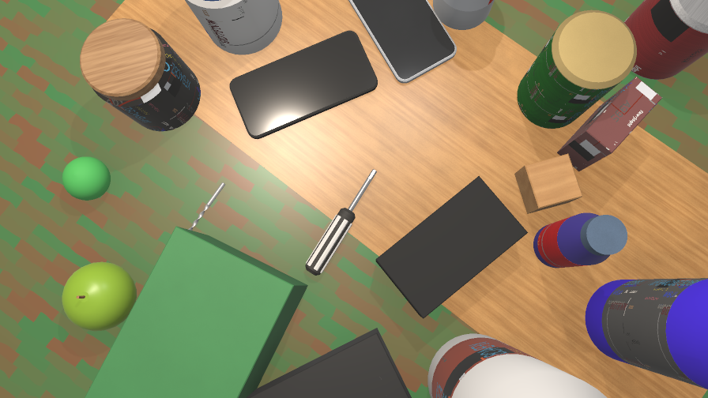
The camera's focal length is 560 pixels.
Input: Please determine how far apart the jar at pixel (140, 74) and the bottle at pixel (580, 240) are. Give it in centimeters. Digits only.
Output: 38.2
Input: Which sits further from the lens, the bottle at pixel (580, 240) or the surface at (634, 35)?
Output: surface at (634, 35)
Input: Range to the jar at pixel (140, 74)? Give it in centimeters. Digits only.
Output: 47.0
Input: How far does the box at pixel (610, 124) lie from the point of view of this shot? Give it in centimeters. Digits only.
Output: 47.2
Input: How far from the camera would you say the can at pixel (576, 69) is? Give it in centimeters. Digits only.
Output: 43.7
